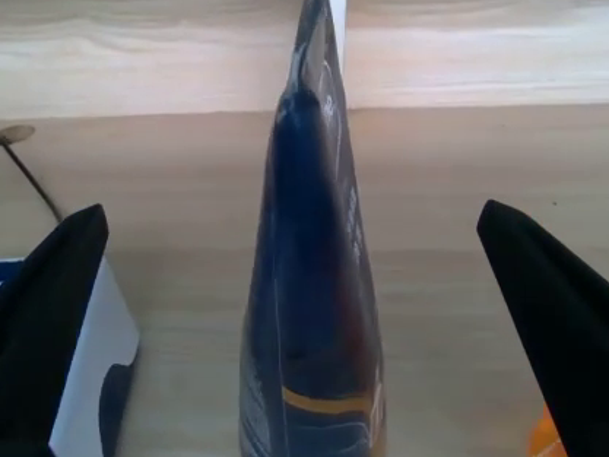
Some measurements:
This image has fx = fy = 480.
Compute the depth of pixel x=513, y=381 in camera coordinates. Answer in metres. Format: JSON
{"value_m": 0.242}
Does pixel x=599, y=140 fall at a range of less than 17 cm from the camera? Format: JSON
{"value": false}
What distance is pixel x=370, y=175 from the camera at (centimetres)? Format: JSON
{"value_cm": 38.2}
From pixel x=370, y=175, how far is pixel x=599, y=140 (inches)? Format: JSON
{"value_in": 7.7}
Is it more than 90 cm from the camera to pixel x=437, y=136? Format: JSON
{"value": false}
